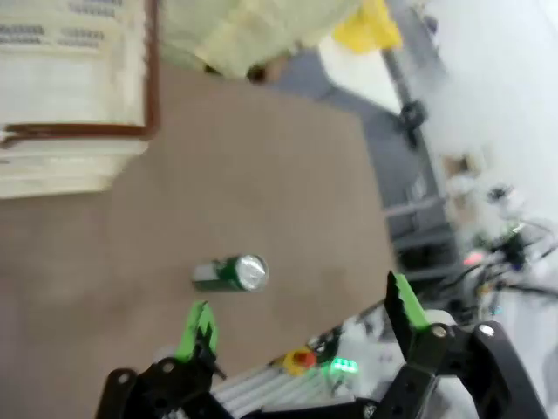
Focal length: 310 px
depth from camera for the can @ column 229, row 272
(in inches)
~16.1 in
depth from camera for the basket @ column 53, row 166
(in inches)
~10.7 in
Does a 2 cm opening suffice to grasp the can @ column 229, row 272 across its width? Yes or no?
No
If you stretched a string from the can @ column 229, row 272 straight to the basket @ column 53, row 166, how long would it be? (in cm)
~25.6 cm
